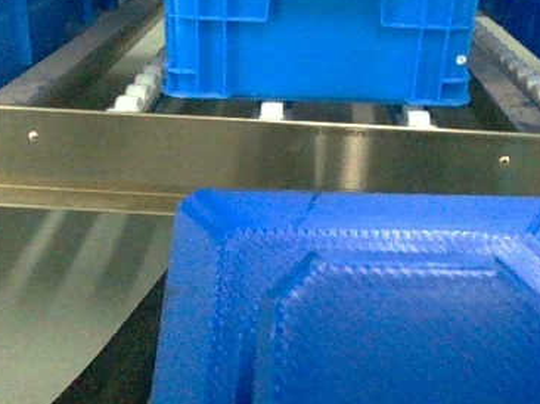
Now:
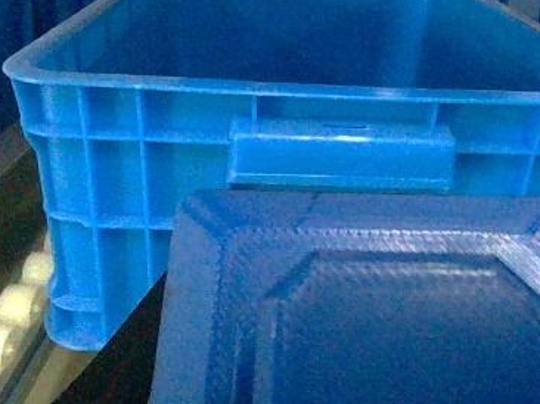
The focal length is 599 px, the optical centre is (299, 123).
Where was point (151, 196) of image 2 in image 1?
[227, 2]
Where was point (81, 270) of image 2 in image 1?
[186, 50]
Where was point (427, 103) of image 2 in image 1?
out of view
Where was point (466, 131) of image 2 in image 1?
out of view
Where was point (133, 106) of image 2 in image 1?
out of view
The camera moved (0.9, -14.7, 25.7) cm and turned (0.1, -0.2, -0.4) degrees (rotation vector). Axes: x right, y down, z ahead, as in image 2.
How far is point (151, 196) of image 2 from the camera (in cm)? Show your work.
Match in image 1: (227, 2)
Lens distortion: small
Without the rotation = (227, 2) rotated by (-0.1, 0.2, 0.4) degrees = (230, 3)
Disparity in y = 3 - 196 = -193 px
Pixels from centre = 3 - 123 = -120 px
Depth = (focal length * move down - pixels from centre * move ahead) / disparity = (599 * (-14.7) - (-120) * 25.7) / (-193) = (-8805.3 - (-3084)) / (-193) = -5721.3 / (-193) = 29.6 cm
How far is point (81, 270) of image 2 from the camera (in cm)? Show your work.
Match in image 1: (186, 50)
Lens distortion: small
Without the rotation = (186, 50) rotated by (-0.1, 0.2, 0.4) degrees = (189, 50)
Disparity in y = 50 - 270 = -220 px
Pixels from centre = 50 - 123 = -73 px
Depth = (focal length * move down - pixels from centre * move ahead) / disparity = (599 * (-14.7) - (-73) * 25.7) / (-220) = (-8805.3 - (-1876.1)) / (-220) = -6929.2 / (-220) = 31.5 cm
